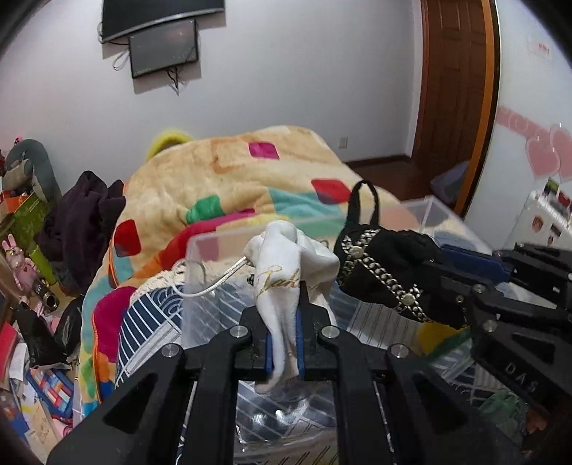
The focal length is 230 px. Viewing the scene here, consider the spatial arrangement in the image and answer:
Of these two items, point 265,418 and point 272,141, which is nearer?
point 265,418

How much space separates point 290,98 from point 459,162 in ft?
4.928

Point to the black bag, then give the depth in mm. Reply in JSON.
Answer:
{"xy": [381, 266], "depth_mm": 128}

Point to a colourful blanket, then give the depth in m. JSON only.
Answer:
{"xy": [227, 179], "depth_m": 0.539}

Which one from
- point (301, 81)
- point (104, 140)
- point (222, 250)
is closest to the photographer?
point (222, 250)

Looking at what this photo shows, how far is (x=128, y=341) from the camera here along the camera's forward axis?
16.6 cm

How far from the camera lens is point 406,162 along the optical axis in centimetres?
202.0

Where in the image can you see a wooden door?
(453, 76)

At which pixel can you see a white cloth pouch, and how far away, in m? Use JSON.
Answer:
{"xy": [286, 259], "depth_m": 0.093}

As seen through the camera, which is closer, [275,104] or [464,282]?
[464,282]

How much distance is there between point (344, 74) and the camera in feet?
4.308

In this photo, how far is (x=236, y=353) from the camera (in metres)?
0.070

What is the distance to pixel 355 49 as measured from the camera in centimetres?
119.7

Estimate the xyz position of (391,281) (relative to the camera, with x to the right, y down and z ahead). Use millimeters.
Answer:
(65, 30, 125)

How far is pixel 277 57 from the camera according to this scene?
1.094 meters

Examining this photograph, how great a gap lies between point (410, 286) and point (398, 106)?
7.109 feet

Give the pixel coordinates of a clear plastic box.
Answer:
(198, 259)

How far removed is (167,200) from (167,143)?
899mm

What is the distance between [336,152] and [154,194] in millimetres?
1529

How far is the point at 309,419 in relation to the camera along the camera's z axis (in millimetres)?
122

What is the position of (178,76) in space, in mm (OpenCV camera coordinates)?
(-617, -895, 953)

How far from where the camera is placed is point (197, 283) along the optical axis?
14.7 cm
